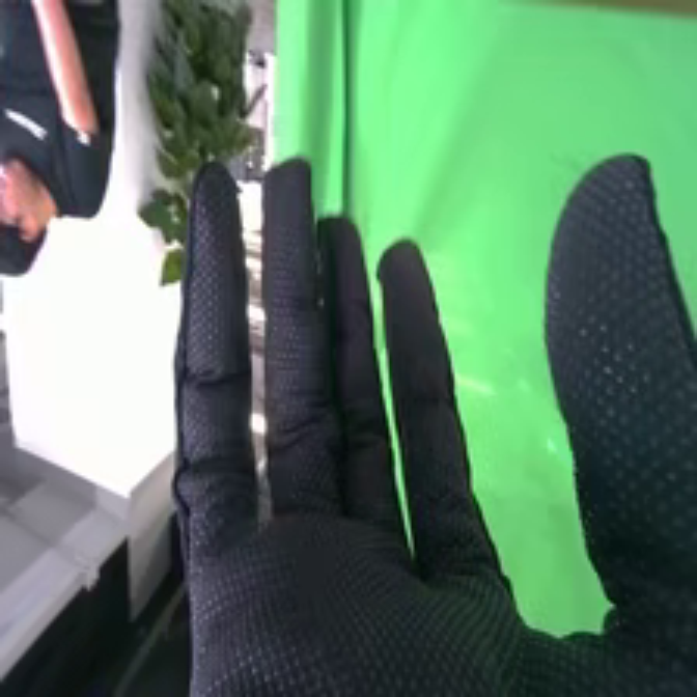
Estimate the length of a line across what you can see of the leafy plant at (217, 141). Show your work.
Real size ~ 65.1 cm
Edge pixels: (160, 139), (250, 143)
Apparent size = sqrt((250 - 160)**2 + (143 - 139)**2) = 90 px
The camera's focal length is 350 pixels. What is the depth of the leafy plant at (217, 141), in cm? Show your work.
Distance from the camera = focal length * real size / apparent size = 350 * 65.1 / 90 = 253.2 cm
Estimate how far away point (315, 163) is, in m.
1.280
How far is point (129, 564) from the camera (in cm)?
288.3
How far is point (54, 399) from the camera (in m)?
2.869
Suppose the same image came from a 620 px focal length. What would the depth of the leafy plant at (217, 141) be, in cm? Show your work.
Distance from the camera = focal length * real size / apparent size = 620 * 65.1 / 90 = 448.5 cm
